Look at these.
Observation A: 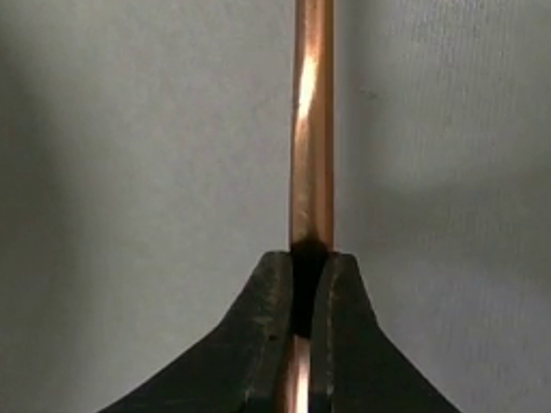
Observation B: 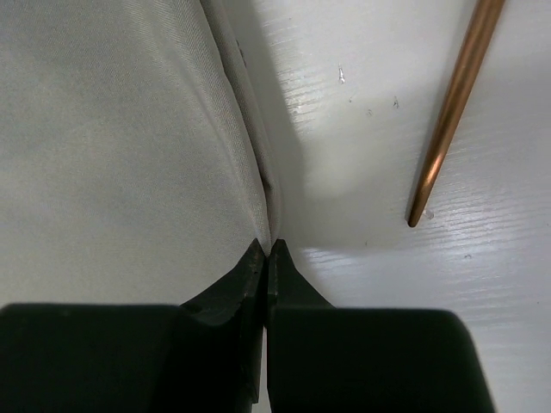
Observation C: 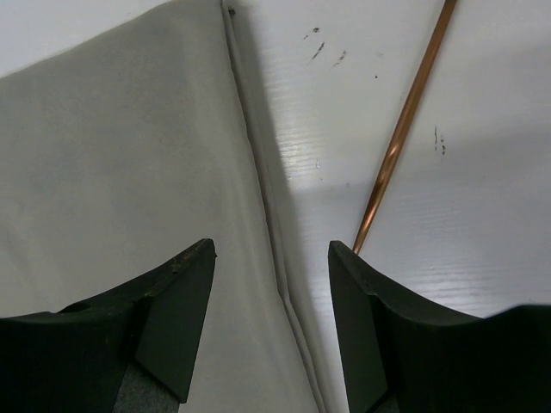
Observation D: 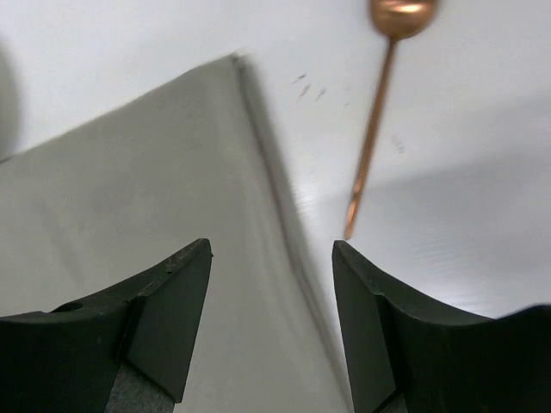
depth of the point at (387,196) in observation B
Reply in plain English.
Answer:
The point at (387,196) in observation B is at a depth of 13 cm.
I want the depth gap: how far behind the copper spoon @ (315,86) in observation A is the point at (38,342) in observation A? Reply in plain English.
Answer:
Seen from the camera, the point at (38,342) in observation A lies further off than the copper spoon @ (315,86) in observation A by about 4 cm.
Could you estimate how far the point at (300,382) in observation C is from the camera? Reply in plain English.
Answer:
The picture puts the point at (300,382) in observation C at a depth of 24 cm.
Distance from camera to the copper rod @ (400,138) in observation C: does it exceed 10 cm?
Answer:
yes
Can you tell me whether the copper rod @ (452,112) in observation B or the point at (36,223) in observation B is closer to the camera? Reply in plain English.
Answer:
Looking at the copper rod @ (452,112) in observation B and the point at (36,223) in observation B, the camera sits closer to the copper rod @ (452,112) in observation B.
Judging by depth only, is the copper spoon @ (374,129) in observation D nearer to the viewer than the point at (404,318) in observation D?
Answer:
no
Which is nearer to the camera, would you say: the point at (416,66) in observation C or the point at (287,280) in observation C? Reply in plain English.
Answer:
Between the point at (416,66) in observation C and the point at (287,280) in observation C, the lens is nearest to the point at (416,66) in observation C.
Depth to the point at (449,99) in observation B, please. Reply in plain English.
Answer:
The z-distance from the camera to the point at (449,99) in observation B is 12 cm.
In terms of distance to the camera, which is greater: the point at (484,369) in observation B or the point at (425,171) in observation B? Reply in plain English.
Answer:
For the point at (484,369) in observation B versus the point at (425,171) in observation B, the deeper object is the point at (484,369) in observation B.
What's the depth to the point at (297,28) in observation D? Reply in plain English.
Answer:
The camera's distance to the point at (297,28) in observation D comes out to 28 cm.
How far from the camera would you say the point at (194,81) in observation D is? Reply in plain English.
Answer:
The depth of the point at (194,81) in observation D is 30 cm.
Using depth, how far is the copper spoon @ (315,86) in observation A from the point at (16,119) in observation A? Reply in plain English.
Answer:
distance from the copper spoon @ (315,86) in observation A to the point at (16,119) in observation A is roughly 6 cm
